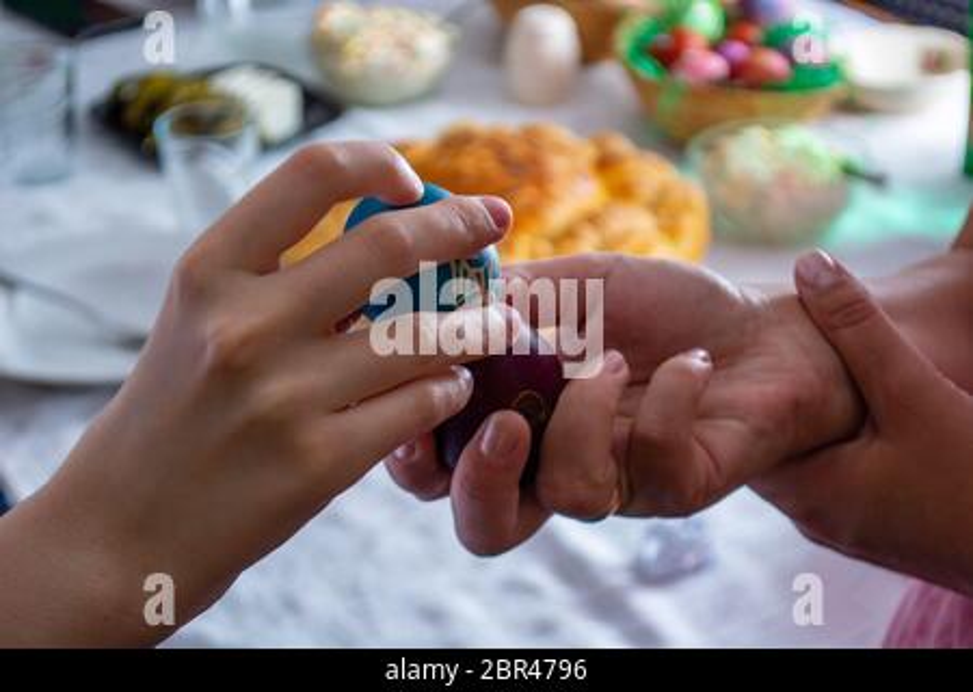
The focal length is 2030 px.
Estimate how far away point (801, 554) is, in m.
0.698
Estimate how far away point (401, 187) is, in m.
0.550
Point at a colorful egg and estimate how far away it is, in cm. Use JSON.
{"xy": [435, 277], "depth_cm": 55.8}
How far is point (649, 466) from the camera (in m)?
0.610
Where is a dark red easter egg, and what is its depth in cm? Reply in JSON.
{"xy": [507, 394], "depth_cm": 58.6}
